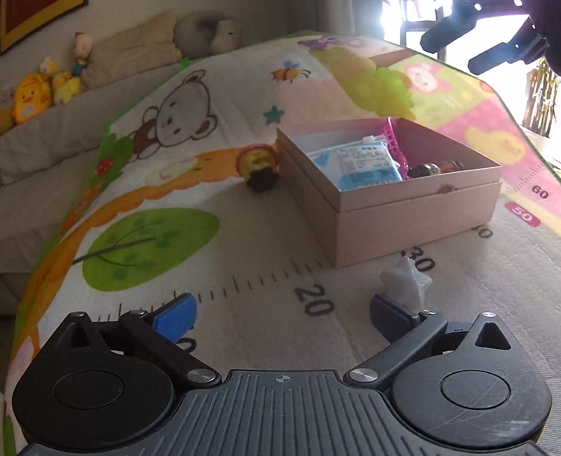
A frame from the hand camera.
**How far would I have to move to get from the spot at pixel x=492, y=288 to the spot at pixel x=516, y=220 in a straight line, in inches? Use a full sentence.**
Measured point to point, the spot at pixel x=492, y=288 and the spot at pixel x=516, y=220 are 5.6 in apart.

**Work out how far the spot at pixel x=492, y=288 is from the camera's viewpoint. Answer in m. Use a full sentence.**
The spot at pixel x=492, y=288 appears at a camera distance of 0.176 m.

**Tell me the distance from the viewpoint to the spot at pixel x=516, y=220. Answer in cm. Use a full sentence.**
The distance from the camera to the spot at pixel x=516, y=220 is 24.4 cm.

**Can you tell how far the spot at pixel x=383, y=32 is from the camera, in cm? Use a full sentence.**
The z-distance from the camera to the spot at pixel x=383, y=32 is 95.6 cm.

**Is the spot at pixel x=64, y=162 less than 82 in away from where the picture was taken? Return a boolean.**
True

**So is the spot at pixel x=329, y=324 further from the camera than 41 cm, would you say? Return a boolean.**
False

